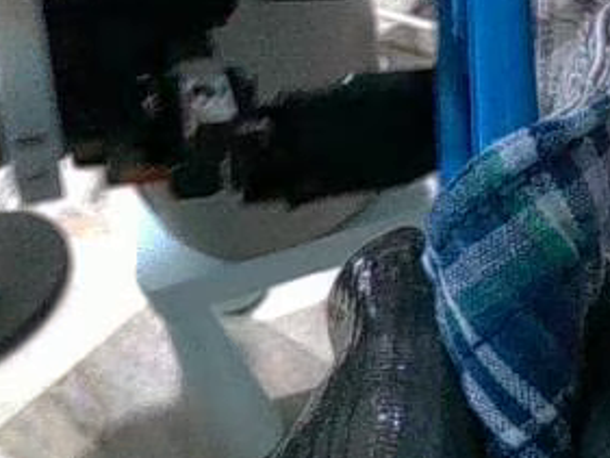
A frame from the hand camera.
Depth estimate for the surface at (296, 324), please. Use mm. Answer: around 1090 mm
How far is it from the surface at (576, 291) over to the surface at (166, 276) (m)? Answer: around 0.779 m
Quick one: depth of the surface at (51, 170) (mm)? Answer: around 193 mm
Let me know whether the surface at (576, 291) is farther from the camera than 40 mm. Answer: yes
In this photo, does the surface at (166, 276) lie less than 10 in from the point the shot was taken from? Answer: no
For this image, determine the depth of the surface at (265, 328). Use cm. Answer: around 110.1 cm
